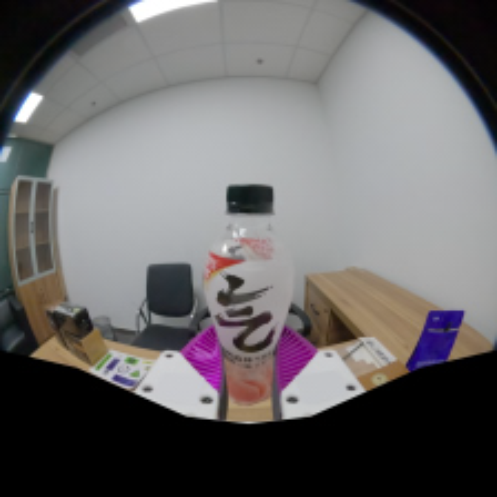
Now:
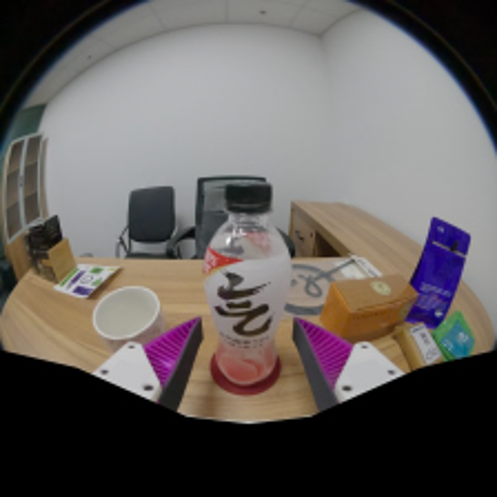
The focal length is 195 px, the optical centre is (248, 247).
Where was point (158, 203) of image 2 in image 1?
[176, 278]
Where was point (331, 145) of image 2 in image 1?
[338, 208]
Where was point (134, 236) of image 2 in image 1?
[154, 309]
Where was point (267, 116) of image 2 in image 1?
[275, 187]
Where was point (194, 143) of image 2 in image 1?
[207, 218]
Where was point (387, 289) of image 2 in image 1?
[384, 379]
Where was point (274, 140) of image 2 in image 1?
[283, 212]
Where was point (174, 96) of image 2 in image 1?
[184, 167]
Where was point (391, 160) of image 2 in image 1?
[397, 221]
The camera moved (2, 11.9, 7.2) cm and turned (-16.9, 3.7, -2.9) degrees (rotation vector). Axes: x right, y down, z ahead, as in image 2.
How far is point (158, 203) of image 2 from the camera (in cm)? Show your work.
Same point in image 1: (176, 278)
Lens distortion: too large to triangulate
Depth ~ 119.5 cm
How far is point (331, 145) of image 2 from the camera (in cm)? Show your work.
Same point in image 1: (338, 208)
Lens distortion: too large to triangulate
Depth ~ 136.9 cm
